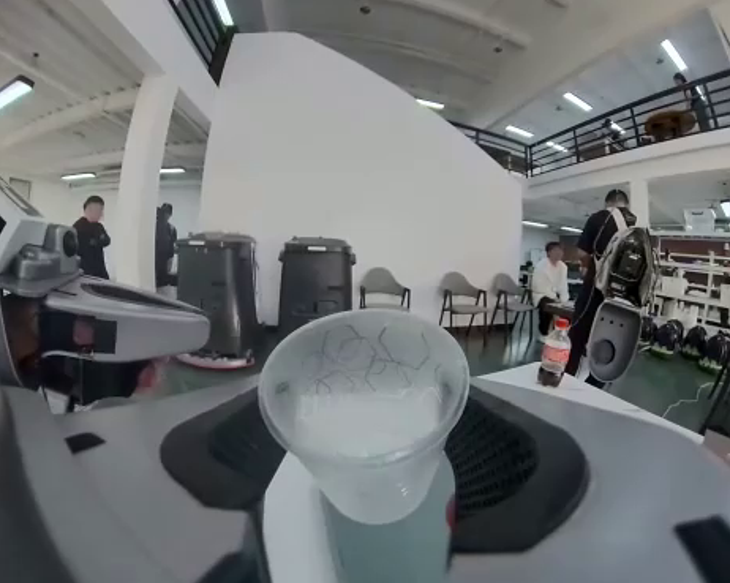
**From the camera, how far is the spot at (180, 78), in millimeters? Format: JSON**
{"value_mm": 1260}

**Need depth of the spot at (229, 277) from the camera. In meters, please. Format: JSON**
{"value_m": 1.614}

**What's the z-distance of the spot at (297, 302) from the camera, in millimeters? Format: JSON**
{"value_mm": 1767}

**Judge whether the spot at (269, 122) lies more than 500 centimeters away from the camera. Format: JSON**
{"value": false}

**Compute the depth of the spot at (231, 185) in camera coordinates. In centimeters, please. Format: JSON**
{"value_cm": 212.9}

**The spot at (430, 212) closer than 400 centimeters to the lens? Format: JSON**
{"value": true}

